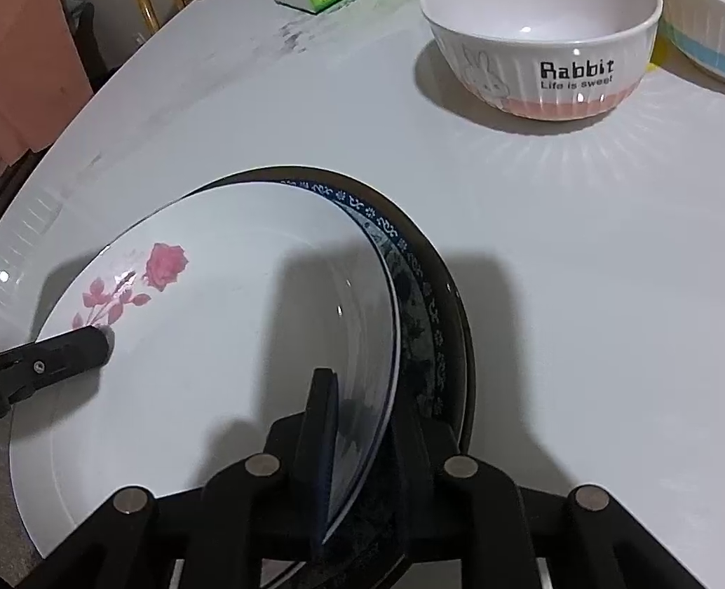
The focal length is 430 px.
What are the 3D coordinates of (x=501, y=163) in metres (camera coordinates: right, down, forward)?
(0.064, -0.059, 0.184)

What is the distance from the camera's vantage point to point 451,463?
0.258 ft

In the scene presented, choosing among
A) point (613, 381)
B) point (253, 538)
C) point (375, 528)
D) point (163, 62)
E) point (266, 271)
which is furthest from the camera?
point (163, 62)

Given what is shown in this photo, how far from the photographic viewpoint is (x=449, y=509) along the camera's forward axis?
0.232 feet

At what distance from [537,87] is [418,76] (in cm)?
10.8

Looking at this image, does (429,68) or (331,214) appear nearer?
(331,214)

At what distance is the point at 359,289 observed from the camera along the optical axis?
0.15 meters

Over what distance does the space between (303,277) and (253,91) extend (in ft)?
0.66

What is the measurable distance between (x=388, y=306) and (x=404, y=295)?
0.01m

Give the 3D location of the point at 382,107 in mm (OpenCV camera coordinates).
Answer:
(12, -106, 230)

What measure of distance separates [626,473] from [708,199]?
0.391 feet

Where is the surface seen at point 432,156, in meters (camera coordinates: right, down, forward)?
(0.034, -0.066, 0.199)

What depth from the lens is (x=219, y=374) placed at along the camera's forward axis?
0.553 feet

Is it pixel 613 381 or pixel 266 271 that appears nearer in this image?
pixel 613 381

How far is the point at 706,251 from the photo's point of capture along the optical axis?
0.13 metres

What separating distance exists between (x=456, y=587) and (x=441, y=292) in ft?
0.32

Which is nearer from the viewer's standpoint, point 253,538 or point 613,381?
point 253,538

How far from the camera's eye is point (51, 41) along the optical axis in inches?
53.50

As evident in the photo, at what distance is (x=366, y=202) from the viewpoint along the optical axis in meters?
0.16

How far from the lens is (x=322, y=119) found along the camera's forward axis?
0.24 m

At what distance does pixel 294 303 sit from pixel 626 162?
0.16 m

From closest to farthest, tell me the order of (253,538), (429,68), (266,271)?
(253,538) → (266,271) → (429,68)

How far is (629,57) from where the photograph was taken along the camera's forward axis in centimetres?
12.3
